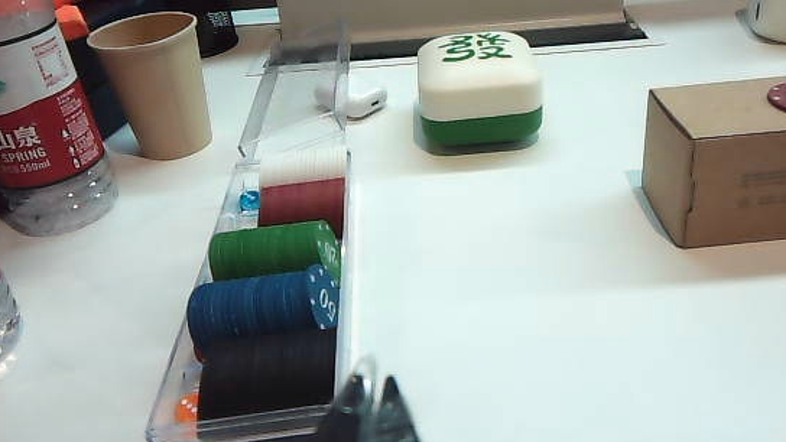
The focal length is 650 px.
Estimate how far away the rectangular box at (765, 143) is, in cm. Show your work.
True size ≈ 8.8 cm
Edges: (759, 80), (774, 238)
Apparent size = √((774 - 759)² + (238 - 80)²) = 159 px
Distance from the camera = focal length × true size / apparent size = 650 × 8.8 / 159 = 36.0 cm
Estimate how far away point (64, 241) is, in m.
0.41
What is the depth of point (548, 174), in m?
0.43
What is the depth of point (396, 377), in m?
0.29
